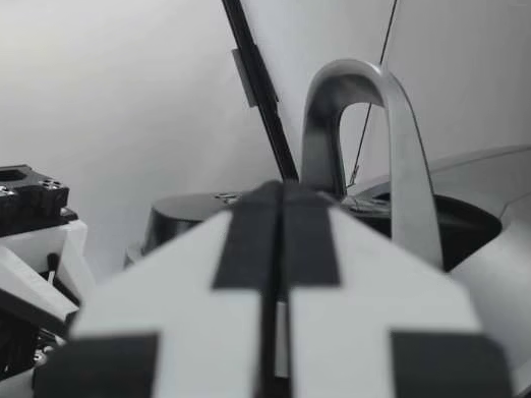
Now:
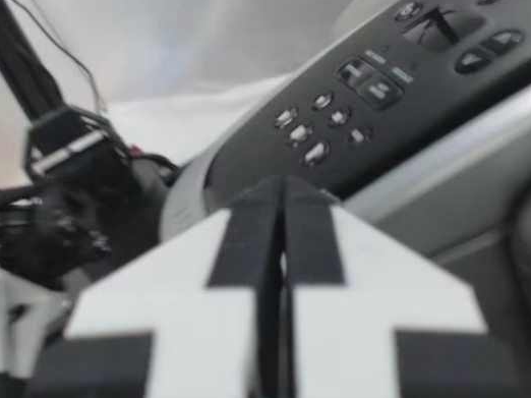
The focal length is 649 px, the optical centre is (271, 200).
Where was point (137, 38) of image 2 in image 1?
[93, 267]
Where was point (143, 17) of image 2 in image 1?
[101, 250]
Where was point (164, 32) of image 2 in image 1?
[118, 263]
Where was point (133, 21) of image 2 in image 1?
[92, 253]
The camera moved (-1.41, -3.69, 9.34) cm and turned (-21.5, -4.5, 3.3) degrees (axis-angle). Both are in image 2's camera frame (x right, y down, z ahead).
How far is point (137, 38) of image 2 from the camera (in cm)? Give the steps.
In image 1: (93, 267)
Lens distortion: small
With the camera's turn undone = (93, 267) rotated by (21.5, 4.5, -3.3) degrees = (140, 29)
Parallax in y = 29 - 38 = -9 px, too small to triangulate
Estimated depth ≈ 93.9 cm
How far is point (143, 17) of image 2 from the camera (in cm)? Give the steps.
In image 1: (101, 250)
Lens distortion: small
With the camera's turn undone = (101, 250) rotated by (21.5, 4.5, -3.3) degrees = (145, 10)
Parallax in y = 10 - 17 = -7 px, too small to triangulate
Estimated depth ≈ 91.6 cm
